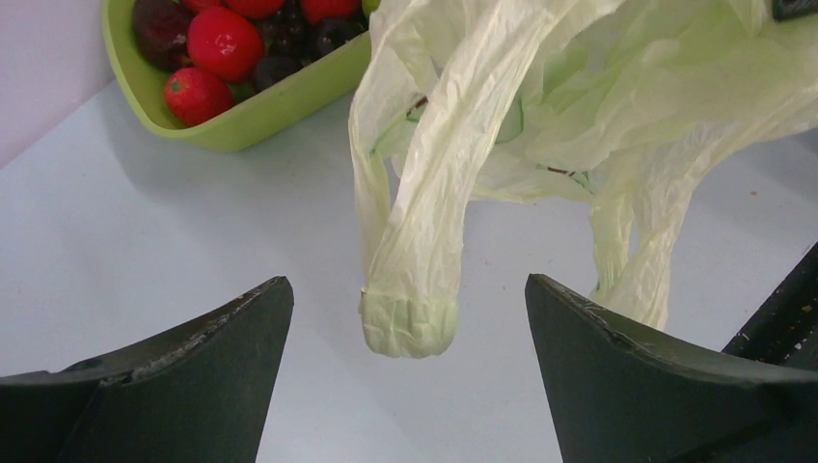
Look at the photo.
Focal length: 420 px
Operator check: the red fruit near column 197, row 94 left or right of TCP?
Left, I think.

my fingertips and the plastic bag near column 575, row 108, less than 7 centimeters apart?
No

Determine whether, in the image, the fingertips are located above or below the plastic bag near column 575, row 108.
In the image, the fingertips are below the plastic bag near column 575, row 108.

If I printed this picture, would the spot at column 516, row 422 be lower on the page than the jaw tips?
Yes.

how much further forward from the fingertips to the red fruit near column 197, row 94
Approx. 31 centimeters.

